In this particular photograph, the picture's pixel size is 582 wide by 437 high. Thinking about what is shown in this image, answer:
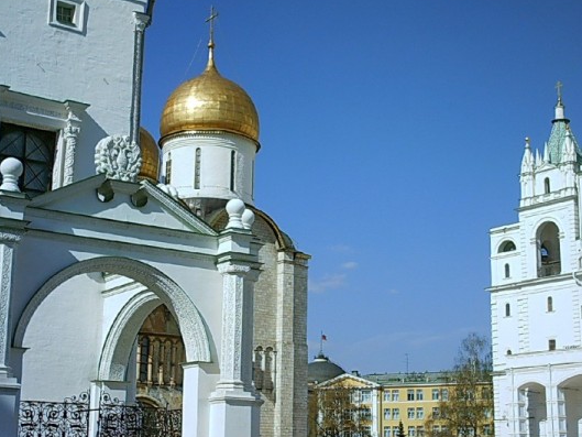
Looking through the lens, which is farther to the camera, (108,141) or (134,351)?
(134,351)

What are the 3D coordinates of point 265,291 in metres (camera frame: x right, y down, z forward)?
(-1.00, 2.86, 36.34)

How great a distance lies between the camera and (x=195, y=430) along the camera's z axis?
14.7 m

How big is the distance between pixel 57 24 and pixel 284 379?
66.6 ft

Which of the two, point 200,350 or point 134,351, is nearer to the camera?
point 200,350

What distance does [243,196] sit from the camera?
115 feet

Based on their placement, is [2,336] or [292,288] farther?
[292,288]

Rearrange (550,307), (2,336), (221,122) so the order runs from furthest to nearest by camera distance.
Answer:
1. (550,307)
2. (221,122)
3. (2,336)

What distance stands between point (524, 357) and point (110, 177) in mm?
40315

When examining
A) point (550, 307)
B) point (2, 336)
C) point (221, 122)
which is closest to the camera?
point (2, 336)

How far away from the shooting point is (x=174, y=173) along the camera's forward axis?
35049 millimetres

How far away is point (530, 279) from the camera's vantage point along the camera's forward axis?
185 feet

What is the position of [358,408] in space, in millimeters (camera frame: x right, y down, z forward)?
(5594, 15883, 76443)

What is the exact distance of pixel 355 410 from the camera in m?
75.4

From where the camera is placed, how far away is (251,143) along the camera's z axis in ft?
115

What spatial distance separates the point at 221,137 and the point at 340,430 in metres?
44.1

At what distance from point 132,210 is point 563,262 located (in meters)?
44.4

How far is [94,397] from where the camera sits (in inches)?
687

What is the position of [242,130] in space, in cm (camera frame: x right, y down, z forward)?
(-180, -328, 3459)

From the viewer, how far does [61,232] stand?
1400 centimetres

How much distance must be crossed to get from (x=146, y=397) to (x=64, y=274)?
19775 millimetres

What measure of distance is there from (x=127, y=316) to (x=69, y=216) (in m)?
3.78

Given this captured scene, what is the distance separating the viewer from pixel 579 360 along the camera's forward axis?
47964mm
